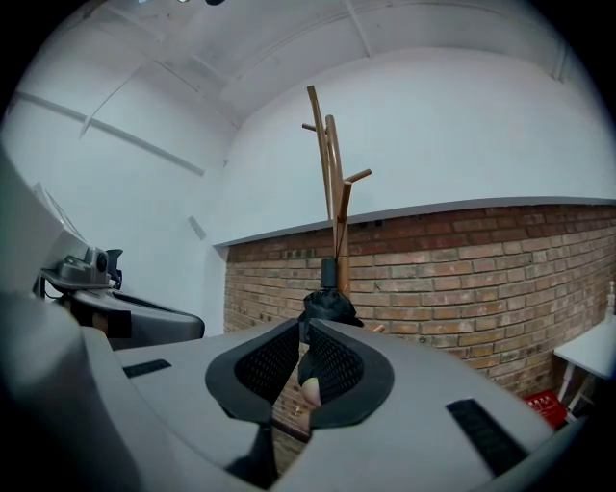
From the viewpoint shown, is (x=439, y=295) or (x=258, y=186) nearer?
(x=439, y=295)

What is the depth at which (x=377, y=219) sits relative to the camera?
635mm

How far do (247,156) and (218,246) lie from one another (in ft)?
2.814

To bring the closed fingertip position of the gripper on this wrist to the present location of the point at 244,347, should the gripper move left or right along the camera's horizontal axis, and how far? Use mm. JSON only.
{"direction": "left", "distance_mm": 27}

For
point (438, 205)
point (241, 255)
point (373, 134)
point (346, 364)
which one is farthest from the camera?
point (241, 255)

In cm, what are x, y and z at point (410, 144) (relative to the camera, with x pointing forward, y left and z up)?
(47.4, -43.7, 43.4)

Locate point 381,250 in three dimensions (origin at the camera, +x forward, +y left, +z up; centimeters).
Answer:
(60.3, -32.3, -2.1)

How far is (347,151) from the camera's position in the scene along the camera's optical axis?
62.7 cm

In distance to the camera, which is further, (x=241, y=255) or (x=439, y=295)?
(x=241, y=255)

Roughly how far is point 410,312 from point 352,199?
1.709 feet

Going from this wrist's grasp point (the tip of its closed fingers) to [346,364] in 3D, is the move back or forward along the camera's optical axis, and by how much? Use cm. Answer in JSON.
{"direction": "back", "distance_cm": 4.0}

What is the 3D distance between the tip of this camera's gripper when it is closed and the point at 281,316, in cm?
79.7

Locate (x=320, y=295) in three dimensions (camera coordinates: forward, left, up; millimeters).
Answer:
(253, -21, -90)

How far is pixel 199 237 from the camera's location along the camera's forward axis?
42.87 inches

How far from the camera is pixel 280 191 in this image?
31.39 inches

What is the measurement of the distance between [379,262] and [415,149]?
514 millimetres

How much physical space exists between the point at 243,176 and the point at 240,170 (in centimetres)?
14.5

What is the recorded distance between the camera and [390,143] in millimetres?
522

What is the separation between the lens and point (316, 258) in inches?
30.07

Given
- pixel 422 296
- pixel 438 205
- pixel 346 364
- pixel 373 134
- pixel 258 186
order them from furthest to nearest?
1. pixel 258 186
2. pixel 373 134
3. pixel 422 296
4. pixel 438 205
5. pixel 346 364

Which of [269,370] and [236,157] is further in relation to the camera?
[236,157]

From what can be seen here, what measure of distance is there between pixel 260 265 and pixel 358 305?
0.680 meters

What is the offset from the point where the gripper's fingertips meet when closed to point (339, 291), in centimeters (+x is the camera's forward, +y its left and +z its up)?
(16.6, -6.7, -3.7)

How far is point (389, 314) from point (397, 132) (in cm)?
81.8

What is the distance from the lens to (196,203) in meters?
1.107

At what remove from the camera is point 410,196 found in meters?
0.452

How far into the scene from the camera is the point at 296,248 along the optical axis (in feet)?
2.761
